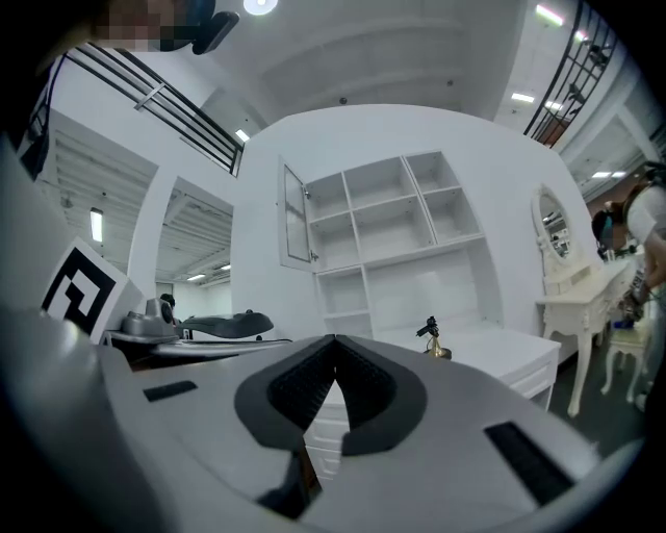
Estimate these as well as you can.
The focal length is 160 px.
The lamp located at 434,345 is how far from the spot at pixel 244,311? 64.5 in
From the camera's point of view, which is nearer: the spot at pixel 310,151 or the spot at pixel 364,207? the spot at pixel 364,207
Between the spot at pixel 450,265 and the spot at pixel 426,181, how far is it? 26.6 in
